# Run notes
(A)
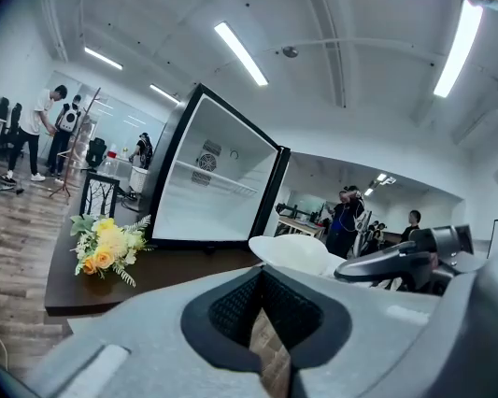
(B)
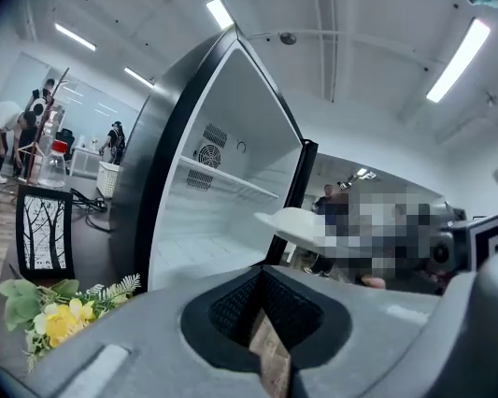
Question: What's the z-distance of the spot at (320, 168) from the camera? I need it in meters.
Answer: 4.13

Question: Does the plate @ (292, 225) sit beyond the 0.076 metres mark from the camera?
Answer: yes

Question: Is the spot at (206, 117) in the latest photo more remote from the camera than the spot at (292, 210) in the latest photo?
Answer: yes

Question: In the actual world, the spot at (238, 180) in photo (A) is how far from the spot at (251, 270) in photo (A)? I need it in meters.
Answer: 0.64

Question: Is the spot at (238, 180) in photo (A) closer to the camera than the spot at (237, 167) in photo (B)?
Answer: no

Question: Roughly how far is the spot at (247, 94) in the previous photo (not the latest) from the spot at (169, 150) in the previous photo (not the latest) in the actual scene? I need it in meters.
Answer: 4.06

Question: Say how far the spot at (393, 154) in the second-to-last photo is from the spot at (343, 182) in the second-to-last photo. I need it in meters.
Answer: 2.01

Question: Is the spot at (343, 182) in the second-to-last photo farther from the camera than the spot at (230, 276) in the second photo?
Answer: yes

